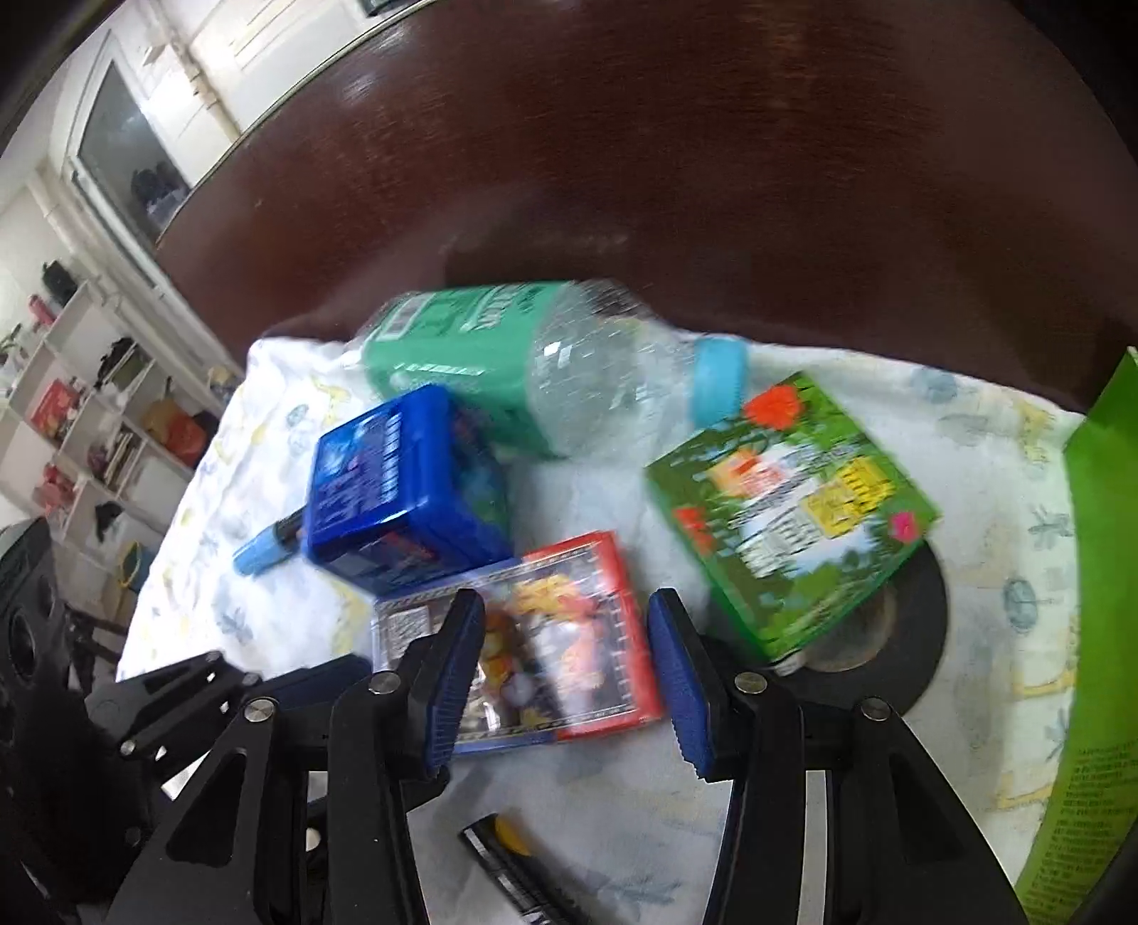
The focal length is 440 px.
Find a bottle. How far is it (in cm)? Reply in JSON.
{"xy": [562, 367], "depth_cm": 12.3}
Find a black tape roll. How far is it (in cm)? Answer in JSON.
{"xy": [902, 617], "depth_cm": 8.7}
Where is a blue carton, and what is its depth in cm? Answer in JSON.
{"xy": [405, 509], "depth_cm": 10.8}
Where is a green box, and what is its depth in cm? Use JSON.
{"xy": [796, 515], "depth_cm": 9.2}
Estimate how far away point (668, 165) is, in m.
0.100
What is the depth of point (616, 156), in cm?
10.2
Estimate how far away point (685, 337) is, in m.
0.148
